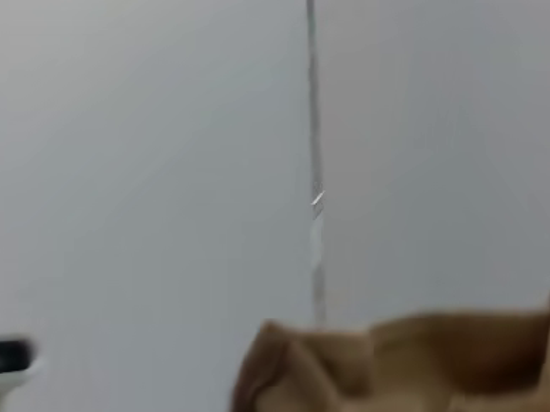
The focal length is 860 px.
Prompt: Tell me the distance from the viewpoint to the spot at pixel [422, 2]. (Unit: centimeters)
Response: 80.2 cm

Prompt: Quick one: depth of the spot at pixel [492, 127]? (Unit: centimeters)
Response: 73.6 cm

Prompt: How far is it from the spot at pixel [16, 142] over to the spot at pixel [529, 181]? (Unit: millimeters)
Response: 484 mm

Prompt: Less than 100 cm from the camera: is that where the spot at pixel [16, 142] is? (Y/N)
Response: Y

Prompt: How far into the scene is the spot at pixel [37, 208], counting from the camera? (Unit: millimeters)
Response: 853 mm

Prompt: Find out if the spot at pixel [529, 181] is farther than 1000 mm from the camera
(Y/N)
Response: N

